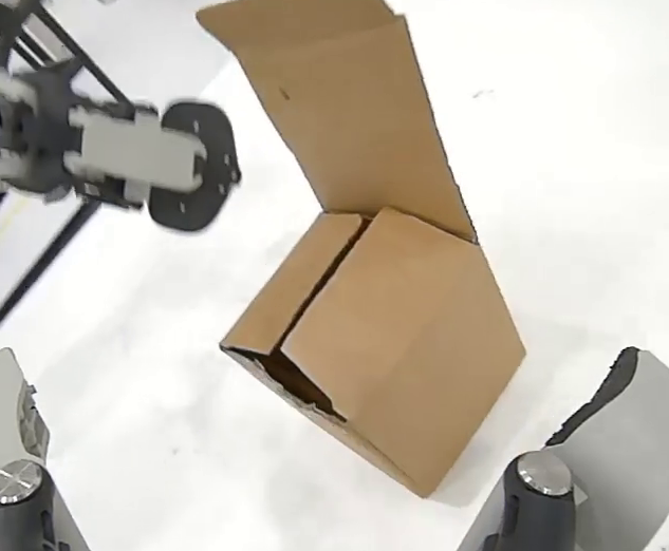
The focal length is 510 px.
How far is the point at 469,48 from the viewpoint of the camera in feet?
1.268

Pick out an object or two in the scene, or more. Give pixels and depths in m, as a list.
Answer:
- carton [402, 346]: 0.171 m

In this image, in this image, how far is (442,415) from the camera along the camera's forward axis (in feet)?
0.639

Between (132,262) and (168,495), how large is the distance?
0.842 feet

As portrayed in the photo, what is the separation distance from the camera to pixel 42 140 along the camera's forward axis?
0.606 ft

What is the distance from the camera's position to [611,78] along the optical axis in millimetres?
296

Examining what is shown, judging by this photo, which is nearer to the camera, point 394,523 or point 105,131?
point 105,131

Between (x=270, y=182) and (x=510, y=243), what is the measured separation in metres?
0.223

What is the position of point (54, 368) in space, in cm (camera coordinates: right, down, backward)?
(-25.9, 8.4, -43.7)

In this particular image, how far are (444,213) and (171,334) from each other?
264 mm

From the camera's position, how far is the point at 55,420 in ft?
1.281

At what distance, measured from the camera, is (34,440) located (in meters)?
0.097

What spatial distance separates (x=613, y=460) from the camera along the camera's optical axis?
2.99 inches

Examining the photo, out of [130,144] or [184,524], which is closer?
[130,144]

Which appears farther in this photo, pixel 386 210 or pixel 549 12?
pixel 549 12

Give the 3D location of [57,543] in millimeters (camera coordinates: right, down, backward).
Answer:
(-44, 42, -72)

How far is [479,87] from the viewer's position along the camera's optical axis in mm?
353

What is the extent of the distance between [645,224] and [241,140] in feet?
1.196
